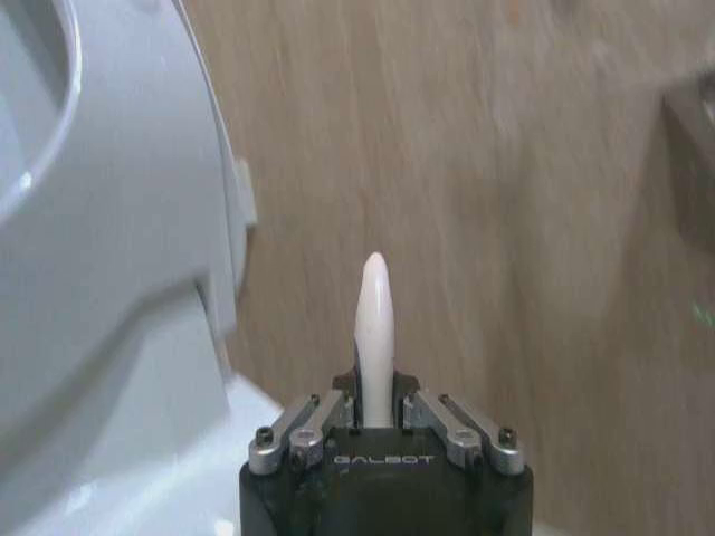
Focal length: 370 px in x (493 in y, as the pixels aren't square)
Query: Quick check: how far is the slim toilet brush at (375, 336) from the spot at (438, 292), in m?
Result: It comes to 0.296 meters.
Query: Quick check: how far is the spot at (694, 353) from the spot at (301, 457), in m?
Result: It comes to 0.453 meters.
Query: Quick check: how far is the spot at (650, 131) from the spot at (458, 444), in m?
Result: It comes to 0.394 meters.
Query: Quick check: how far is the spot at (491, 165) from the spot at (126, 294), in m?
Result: It comes to 0.377 meters.
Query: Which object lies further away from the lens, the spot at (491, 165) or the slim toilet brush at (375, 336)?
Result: The spot at (491, 165) is further away.
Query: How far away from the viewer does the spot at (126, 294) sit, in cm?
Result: The spot at (126, 294) sits about 22.5 centimeters away.
